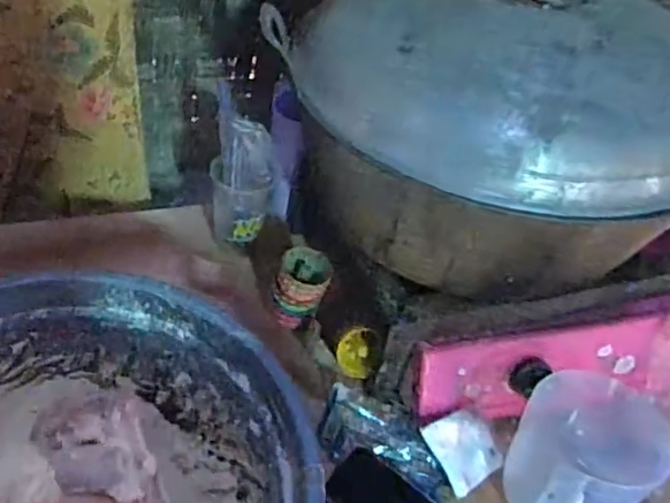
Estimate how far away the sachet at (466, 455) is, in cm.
71.0
